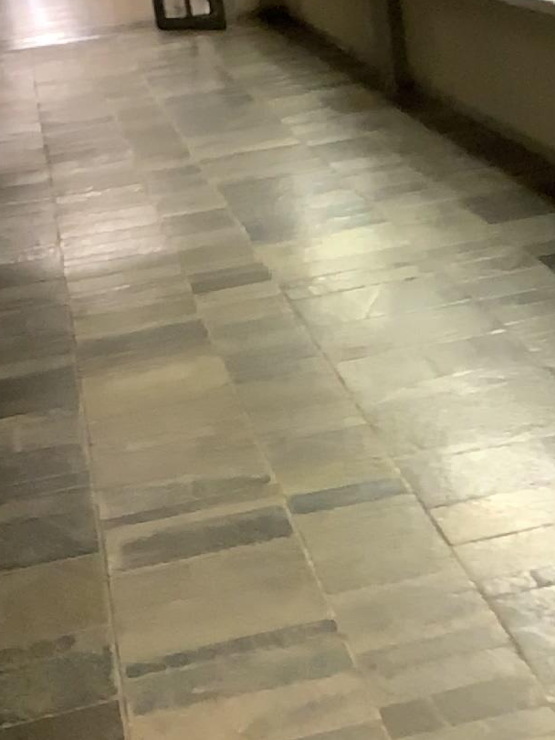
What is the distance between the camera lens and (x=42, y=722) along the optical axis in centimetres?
280

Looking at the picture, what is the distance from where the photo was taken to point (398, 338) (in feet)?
15.0

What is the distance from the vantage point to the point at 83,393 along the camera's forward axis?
447 cm

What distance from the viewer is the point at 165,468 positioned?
12.7 ft

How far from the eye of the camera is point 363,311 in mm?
4839

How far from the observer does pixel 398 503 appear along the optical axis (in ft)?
11.4

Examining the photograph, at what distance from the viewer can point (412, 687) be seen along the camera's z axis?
8.95 feet

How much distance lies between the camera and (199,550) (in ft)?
11.1
